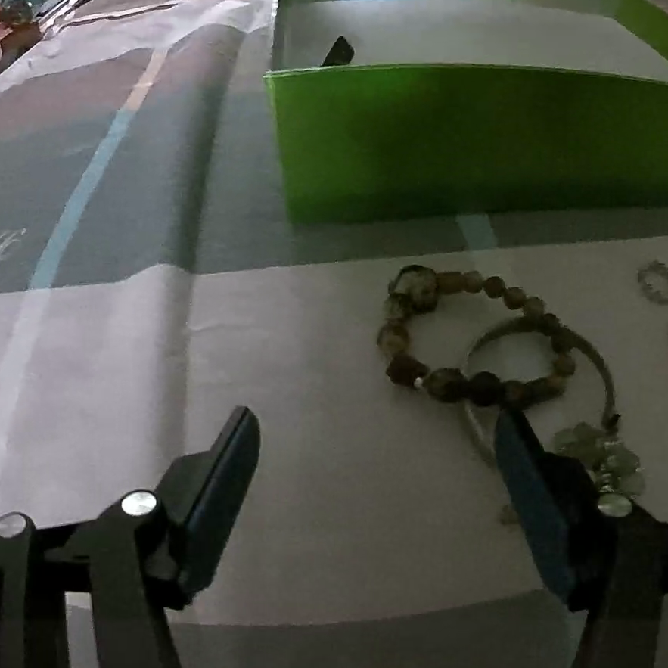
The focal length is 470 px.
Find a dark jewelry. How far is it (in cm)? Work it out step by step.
Position in the image: (418, 287)
Opposite edges: (384, 321), (572, 359)
Apparent size = sqrt((572 - 384)^2 + (359 - 321)^2) = 192 px
Physical size: about 7.2 cm
Depth = focal length * physical size / apparent size = 470 * 7.2 / 192 = 17.6 cm
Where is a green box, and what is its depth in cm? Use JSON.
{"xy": [376, 141], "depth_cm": 16.9}
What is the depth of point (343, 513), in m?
0.129
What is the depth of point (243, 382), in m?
0.155
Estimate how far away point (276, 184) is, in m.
0.221
